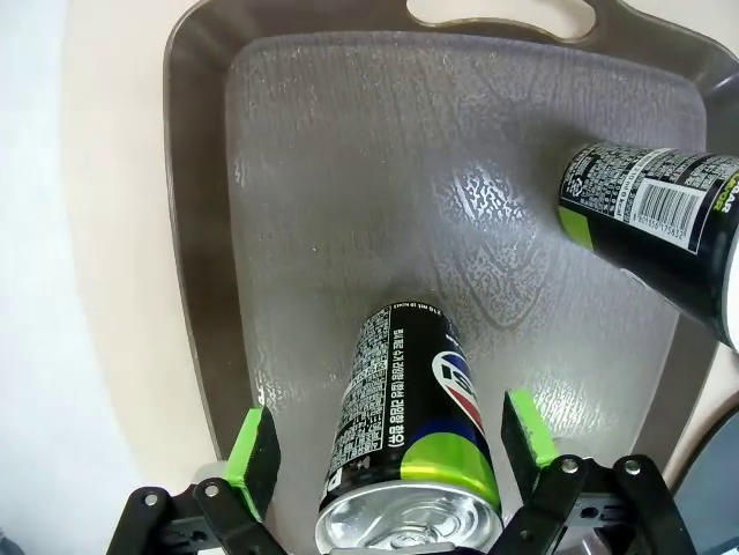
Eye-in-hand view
> Compute the depth of the surface at column 509, row 343 in camera coordinates. Answer in cm. Round it.
The depth of the surface at column 509, row 343 is 21 cm.
> Compute the depth of the surface at column 487, row 283 in camera coordinates. Answer in cm. Round it.
The depth of the surface at column 487, row 283 is 20 cm.
> Compute the depth of the surface at column 676, row 100 in camera coordinates. Answer in cm. Round it.
The depth of the surface at column 676, row 100 is 16 cm.
> Compute the depth of the surface at column 327, row 523 in camera coordinates. Answer in cm. Round it.
The depth of the surface at column 327, row 523 is 10 cm.
> Compute the depth of the surface at column 312, row 312 in camera coordinates. Answer in cm. Round it.
The depth of the surface at column 312, row 312 is 20 cm.
> Compute the depth of the surface at column 450, row 207 in camera coordinates. Answer in cm. Round it.
The depth of the surface at column 450, row 207 is 18 cm.
